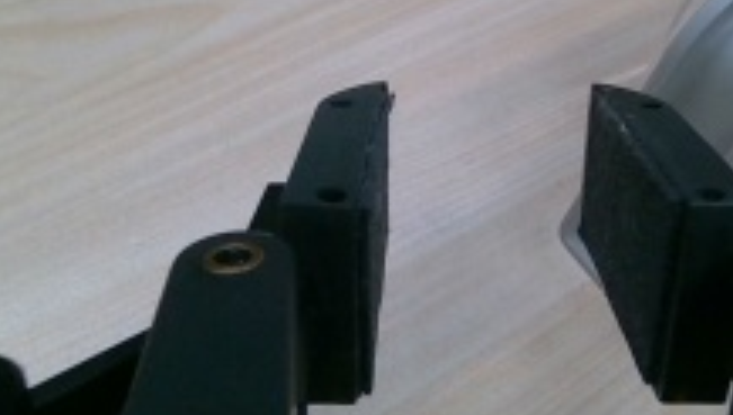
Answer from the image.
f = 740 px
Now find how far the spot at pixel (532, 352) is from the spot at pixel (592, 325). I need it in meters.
0.018 metres

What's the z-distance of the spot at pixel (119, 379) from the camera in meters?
0.074 metres

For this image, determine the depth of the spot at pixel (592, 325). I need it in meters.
0.179 metres

